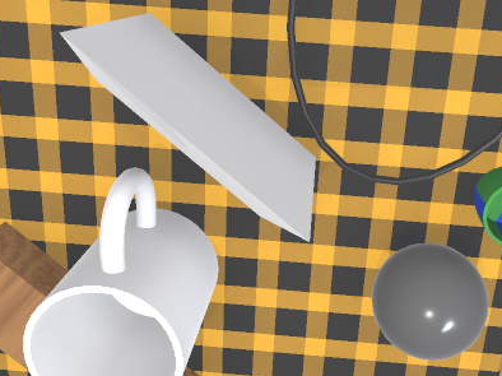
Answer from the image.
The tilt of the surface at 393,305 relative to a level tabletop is 50 degrees.
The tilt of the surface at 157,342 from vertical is 0 degrees.
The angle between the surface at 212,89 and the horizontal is 90 degrees.
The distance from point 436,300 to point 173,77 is 6 in.
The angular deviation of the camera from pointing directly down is 22 degrees.
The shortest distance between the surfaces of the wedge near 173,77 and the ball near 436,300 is 2 in.
